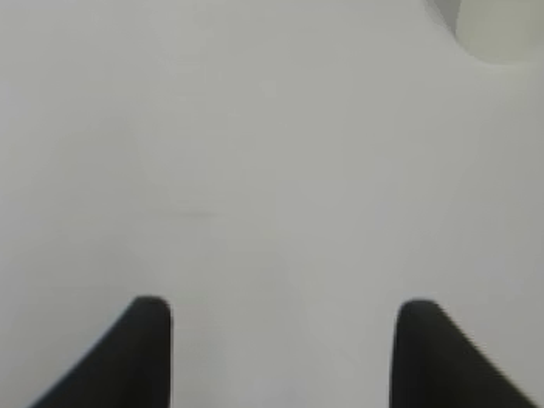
Which is nearer to us in this shot, the surface at [121, 154] or the surface at [140, 13]?
The surface at [121, 154]

What's the straight distance from the surface at [140, 13] over to the surface at [121, 154] in centimeters?
Approximately 11.4 centimeters

How far are the surface at [366, 276] and the surface at [337, 145] from each other in centimeters?
Approximately 8.3 centimeters

